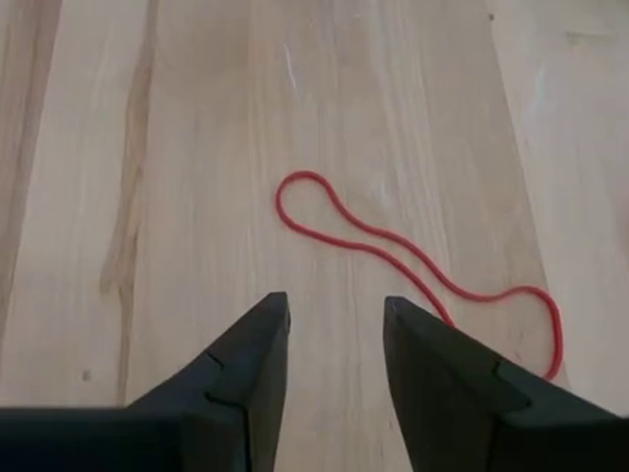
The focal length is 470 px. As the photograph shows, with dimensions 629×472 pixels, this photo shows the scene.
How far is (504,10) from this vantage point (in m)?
0.279

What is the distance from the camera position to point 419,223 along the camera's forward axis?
0.222 meters

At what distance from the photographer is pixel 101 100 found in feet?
0.700

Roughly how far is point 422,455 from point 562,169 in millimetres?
210

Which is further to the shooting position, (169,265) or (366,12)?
(366,12)

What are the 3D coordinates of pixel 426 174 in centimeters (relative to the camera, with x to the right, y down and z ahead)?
(5.5, -3.0, 23.1)

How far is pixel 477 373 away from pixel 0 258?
0.618ft

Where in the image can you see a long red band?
(409, 266)

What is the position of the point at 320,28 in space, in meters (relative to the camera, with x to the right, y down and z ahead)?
(0.003, -0.112, 0.250)

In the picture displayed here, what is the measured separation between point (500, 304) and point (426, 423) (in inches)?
5.84

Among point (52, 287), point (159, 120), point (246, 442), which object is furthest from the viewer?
point (159, 120)

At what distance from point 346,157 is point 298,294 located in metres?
0.071

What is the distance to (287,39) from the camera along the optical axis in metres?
0.244

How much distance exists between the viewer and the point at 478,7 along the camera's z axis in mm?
276

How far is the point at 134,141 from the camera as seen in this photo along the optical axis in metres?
0.209

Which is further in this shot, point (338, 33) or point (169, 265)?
point (338, 33)

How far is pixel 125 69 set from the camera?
0.725 feet

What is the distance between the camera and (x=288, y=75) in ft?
0.775
